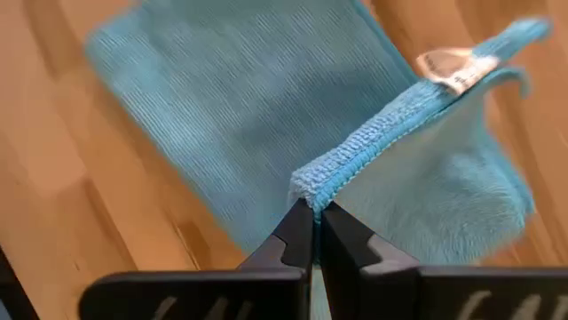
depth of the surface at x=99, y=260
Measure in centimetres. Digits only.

20.9

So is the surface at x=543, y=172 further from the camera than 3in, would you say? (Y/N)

Y

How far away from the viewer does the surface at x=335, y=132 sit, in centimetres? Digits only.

18.0

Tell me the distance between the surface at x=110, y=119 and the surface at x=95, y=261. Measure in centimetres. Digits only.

10.5

